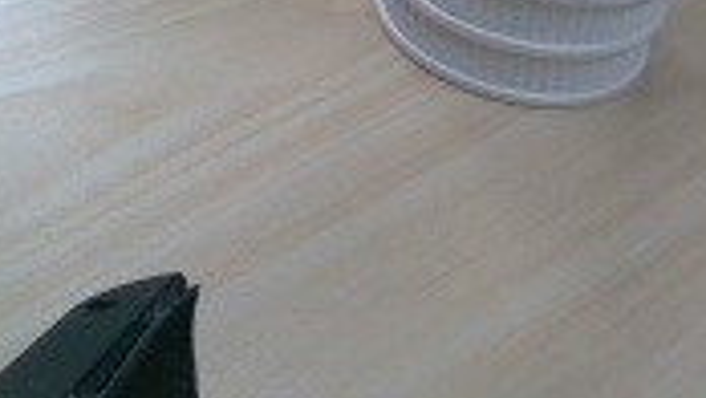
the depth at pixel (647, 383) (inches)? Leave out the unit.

6.6

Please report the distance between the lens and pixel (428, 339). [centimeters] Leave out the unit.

17.0

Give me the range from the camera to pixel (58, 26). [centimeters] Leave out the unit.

22.4

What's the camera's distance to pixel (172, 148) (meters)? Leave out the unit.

0.200

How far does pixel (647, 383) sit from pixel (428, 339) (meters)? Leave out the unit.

0.044

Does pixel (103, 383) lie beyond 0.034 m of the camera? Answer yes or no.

yes

